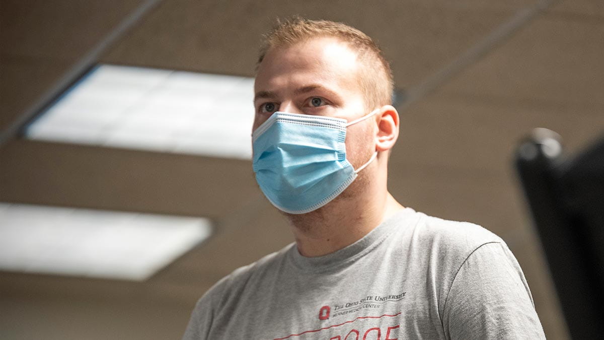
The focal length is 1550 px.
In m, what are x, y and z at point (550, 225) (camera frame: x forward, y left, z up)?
(1.02, -0.16, -0.04)

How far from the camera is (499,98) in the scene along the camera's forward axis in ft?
27.5

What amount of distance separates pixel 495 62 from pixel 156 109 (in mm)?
1866

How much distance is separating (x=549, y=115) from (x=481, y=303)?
6.48 meters

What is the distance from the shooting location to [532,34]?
730 cm

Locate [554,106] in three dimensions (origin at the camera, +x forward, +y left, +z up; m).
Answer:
(8.54, -1.40, 0.35)

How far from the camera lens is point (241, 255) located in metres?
12.9

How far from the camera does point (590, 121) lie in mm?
8974

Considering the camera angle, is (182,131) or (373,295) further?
(182,131)

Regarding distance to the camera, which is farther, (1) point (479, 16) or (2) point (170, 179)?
(2) point (170, 179)

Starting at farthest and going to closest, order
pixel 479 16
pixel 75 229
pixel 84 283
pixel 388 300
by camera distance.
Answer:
pixel 84 283
pixel 75 229
pixel 479 16
pixel 388 300

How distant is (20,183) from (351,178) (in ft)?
24.0

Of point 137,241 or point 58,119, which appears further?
point 137,241

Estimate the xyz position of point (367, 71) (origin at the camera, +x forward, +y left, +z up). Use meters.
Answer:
(3.14, -0.13, 0.20)

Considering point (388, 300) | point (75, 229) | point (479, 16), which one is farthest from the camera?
point (75, 229)

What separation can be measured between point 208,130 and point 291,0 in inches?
92.5

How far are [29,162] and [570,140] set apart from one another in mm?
3326

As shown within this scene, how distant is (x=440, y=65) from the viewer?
775 centimetres

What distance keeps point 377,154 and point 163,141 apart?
614cm

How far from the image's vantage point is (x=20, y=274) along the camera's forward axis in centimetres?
1379

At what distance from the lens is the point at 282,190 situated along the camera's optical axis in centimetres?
322

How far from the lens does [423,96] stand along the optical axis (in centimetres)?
838

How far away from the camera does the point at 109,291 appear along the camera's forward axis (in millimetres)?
14532
